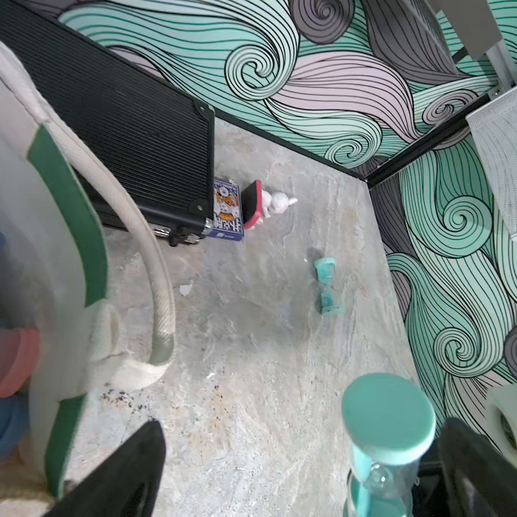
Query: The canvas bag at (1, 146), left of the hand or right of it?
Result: My answer: left.
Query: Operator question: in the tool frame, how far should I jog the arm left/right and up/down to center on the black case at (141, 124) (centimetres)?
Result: Shift 19.8cm left and 7.0cm up.
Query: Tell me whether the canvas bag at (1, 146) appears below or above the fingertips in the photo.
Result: The canvas bag at (1, 146) appears above the fingertips in the photo.
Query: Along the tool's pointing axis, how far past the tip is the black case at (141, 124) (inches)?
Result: 13.1in along the approach axis.
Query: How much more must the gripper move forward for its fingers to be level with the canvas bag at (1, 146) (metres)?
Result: About 0.098m along the axis.
